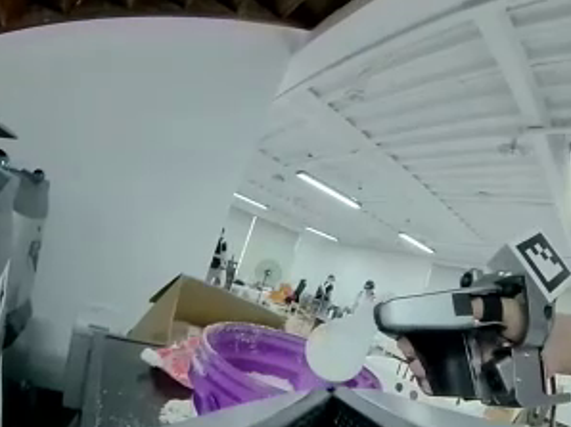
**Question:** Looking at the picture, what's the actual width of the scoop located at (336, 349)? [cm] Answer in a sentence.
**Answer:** Width-wise, the scoop located at (336, 349) comes in at 6.0 centimetres.

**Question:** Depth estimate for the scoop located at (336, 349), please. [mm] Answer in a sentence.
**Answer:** In this image, the depth of the scoop located at (336, 349) is roughly 214 millimetres.

